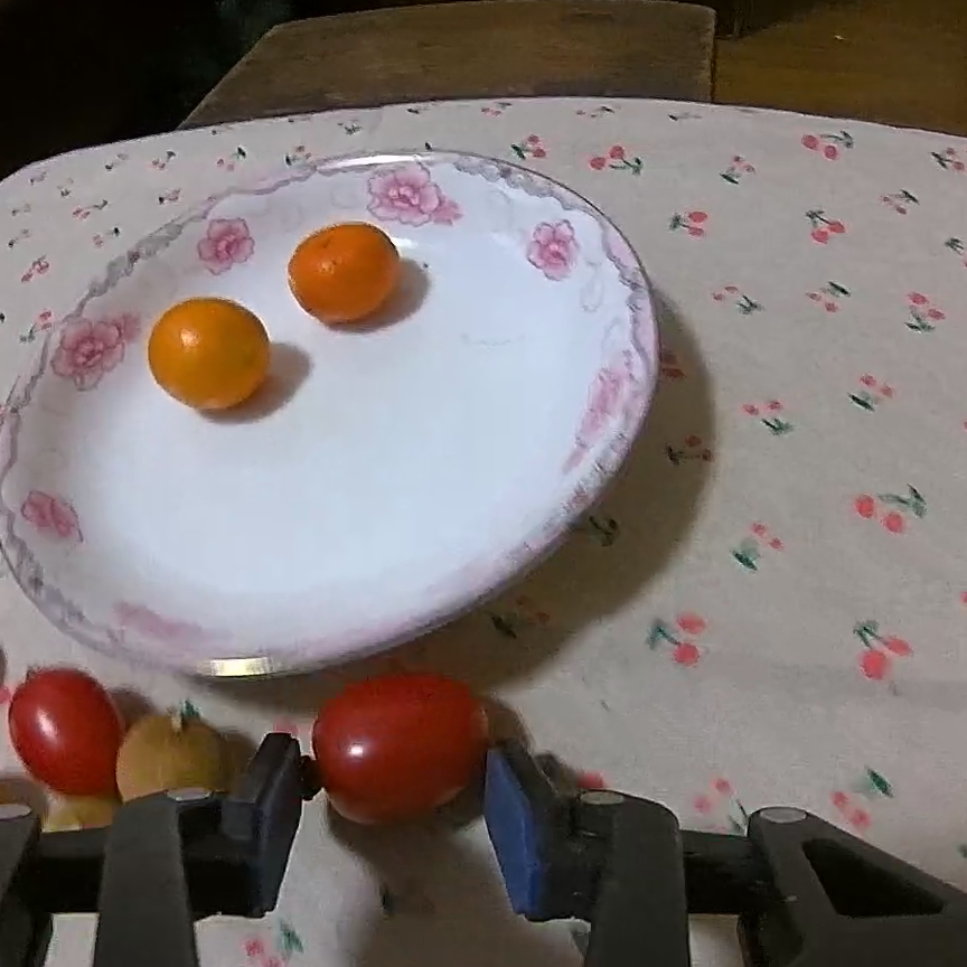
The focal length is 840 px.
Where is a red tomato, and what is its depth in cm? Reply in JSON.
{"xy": [402, 742], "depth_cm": 14.0}
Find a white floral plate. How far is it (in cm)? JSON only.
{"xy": [409, 459], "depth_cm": 22.3}
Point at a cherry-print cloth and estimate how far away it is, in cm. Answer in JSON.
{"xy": [925, 565], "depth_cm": 17.4}
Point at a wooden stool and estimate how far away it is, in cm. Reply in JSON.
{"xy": [526, 45], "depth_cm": 37.2}
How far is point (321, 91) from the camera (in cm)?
39.0
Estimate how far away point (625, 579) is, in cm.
19.4
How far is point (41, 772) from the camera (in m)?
0.184
